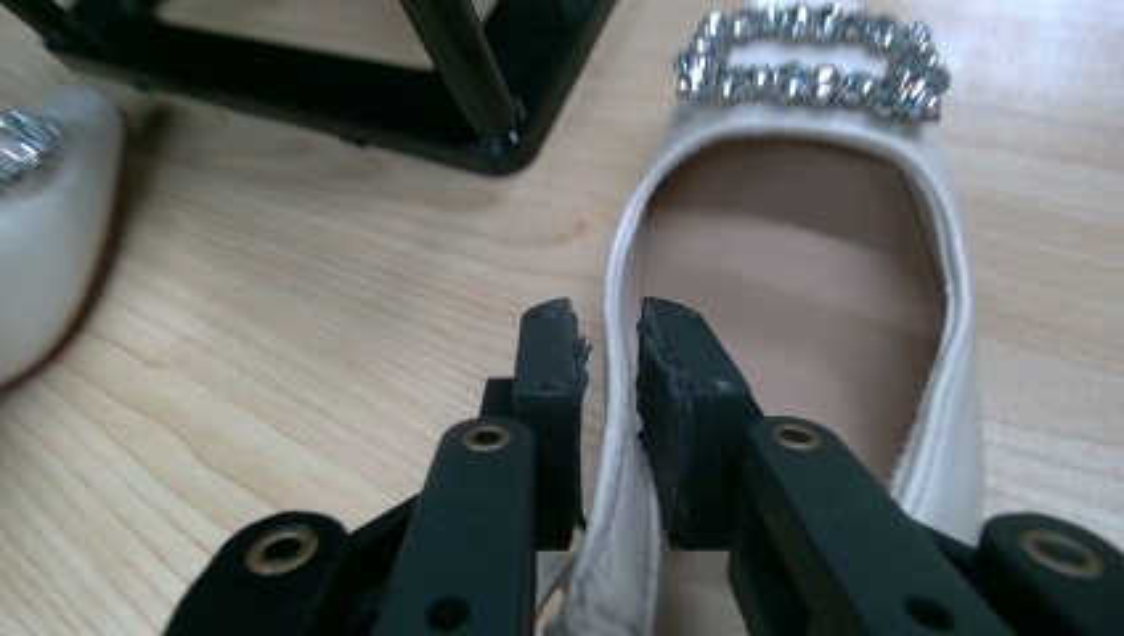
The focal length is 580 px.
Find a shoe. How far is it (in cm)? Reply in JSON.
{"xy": [64, 139], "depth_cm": 20.2}
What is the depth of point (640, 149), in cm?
18.1
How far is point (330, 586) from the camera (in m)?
0.054
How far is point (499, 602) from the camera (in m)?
0.049
